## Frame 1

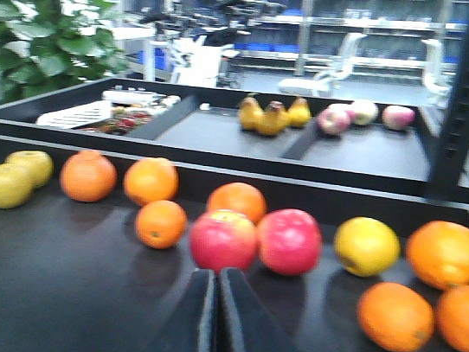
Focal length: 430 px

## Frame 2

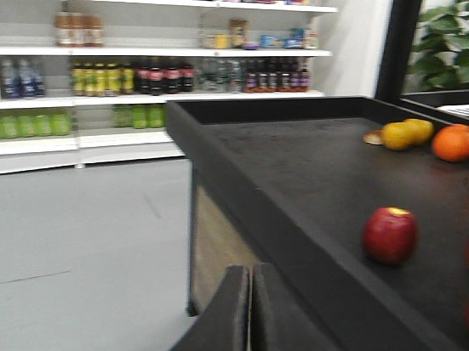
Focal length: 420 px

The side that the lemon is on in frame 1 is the right.
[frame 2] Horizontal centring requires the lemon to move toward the left.
